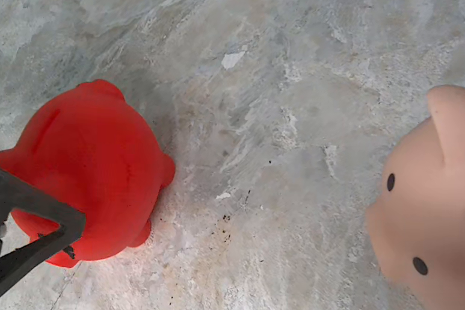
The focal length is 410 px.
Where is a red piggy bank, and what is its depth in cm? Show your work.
Pixel: (87, 152)
Opposite edges: (46, 103), (131, 246)
Apparent span = sqrt((131 - 46)^2 + (246 - 103)^2) = 166 px
Physical span: about 11.1 cm
Depth = focal length * physical span / apparent span = 410 * 11.1 / 166 = 27.4 cm
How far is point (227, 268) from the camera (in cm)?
29.3
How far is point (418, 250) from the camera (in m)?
0.172
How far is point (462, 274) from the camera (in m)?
0.157
